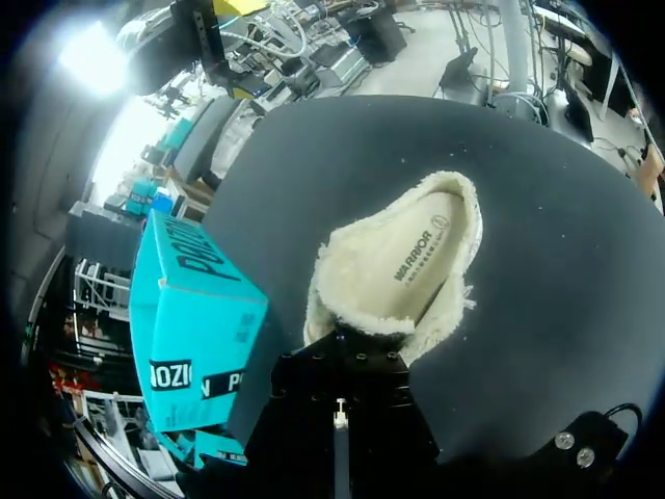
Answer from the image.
Which is closest to the camera between point column 185, row 265 and point column 292, row 182?
point column 185, row 265
How far away from the viewer does point column 449, row 158 sit (inches)?
8.4 in
Please determine how far apart point column 292, row 182 and point column 432, row 420 are. Measure in inches.
14.9 in
Point column 432, row 420 further away than point column 245, row 345?
no
